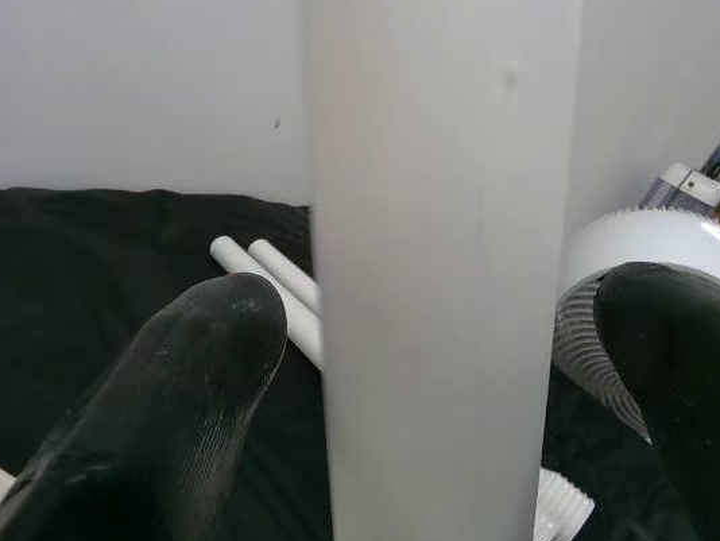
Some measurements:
Question: What's the range from the camera to point 403,130? Answer in a sentence.
Answer: Relative to the camera, point 403,130 sits at a depth of 3.0 inches.

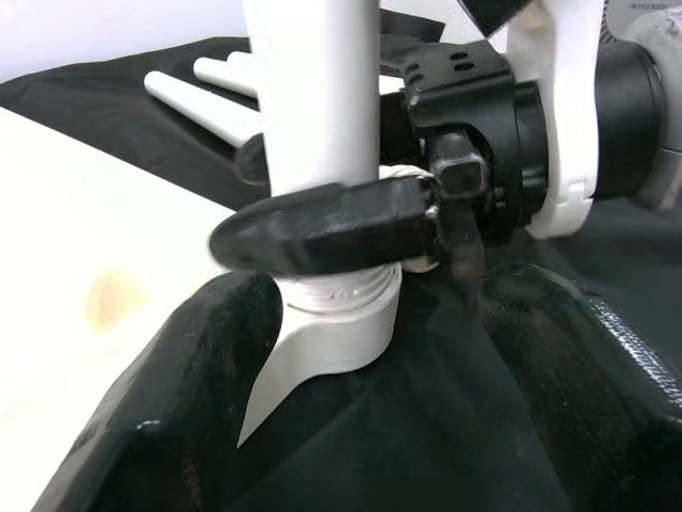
Question: What's the range from the camera to the corner socket at 342,326? Answer in a sentence.
Answer: Relative to the camera, the corner socket at 342,326 sits at a depth of 6.1 inches.

